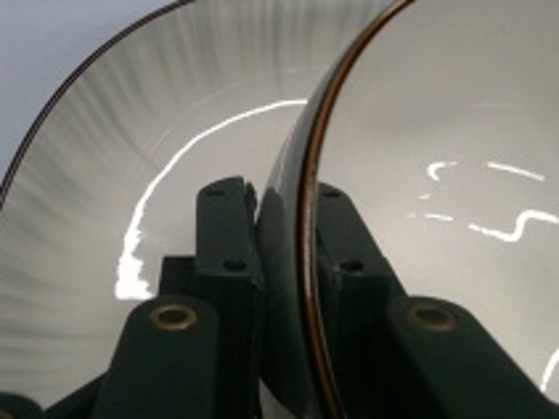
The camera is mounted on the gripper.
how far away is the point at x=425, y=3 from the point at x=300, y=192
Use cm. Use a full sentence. The direct distance between the point at x=300, y=192 and the point at x=425, y=3 works out to 4 cm.
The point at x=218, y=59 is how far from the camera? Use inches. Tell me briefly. The point at x=218, y=59 sits 6 in from the camera.
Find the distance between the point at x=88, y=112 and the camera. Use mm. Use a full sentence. From the viewpoint of this photo, the point at x=88, y=112 is 131 mm away.
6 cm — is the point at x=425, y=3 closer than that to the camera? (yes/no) no
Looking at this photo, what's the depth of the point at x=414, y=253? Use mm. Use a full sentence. The z-distance from the camera to the point at x=414, y=253 is 140 mm.
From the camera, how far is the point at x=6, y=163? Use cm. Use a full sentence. The z-distance from the camera to the point at x=6, y=163 is 15 cm.
